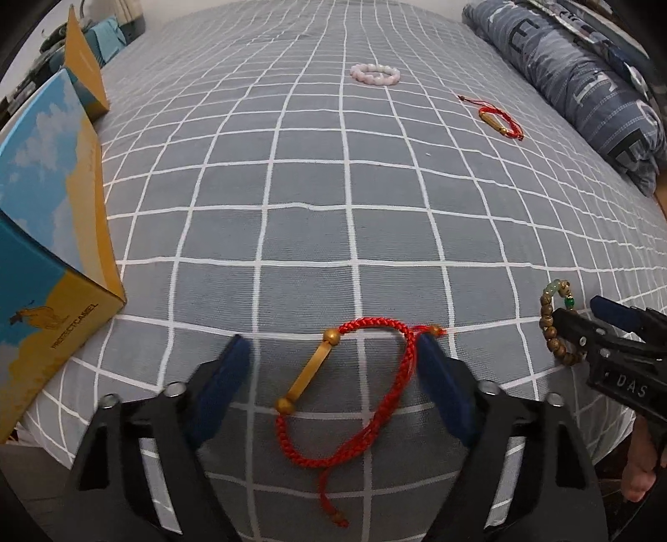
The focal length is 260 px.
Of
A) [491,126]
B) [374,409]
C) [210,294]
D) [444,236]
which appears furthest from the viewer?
[491,126]

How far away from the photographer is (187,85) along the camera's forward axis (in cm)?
23.1

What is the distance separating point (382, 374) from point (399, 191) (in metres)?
0.109

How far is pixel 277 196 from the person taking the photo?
14.5 centimetres

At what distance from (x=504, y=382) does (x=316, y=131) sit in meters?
0.205

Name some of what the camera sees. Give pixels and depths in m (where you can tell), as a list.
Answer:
- red braided bracelet [375, 400]
- folded blue duvet [584, 84]
- grey checked bedsheet [334, 188]: 0.149 m
- pale pink bead bracelet [375, 74]

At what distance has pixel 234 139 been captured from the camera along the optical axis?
167 millimetres

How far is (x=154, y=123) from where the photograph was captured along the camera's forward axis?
0.602 ft

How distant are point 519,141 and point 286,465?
1.171 ft

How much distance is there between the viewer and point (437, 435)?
0.090m

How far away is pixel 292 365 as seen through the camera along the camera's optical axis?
0.105m

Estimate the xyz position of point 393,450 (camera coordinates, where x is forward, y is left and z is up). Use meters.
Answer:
(0.087, -0.026, -0.074)

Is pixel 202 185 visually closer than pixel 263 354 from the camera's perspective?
No

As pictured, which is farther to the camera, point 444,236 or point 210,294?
point 444,236

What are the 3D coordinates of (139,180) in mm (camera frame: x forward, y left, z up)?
(150, 150, 74)

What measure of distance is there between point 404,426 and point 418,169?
15.8cm

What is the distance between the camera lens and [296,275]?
0.125m

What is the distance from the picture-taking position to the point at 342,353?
108mm
